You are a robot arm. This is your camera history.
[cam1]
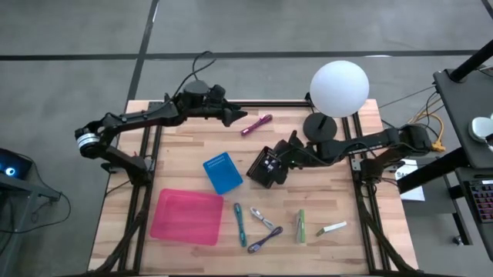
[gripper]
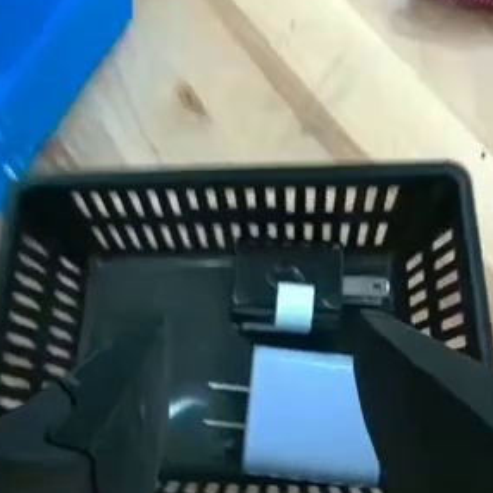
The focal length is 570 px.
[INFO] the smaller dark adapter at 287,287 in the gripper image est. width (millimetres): 36
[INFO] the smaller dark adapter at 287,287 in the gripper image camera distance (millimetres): 191
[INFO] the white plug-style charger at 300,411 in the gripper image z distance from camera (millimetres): 183
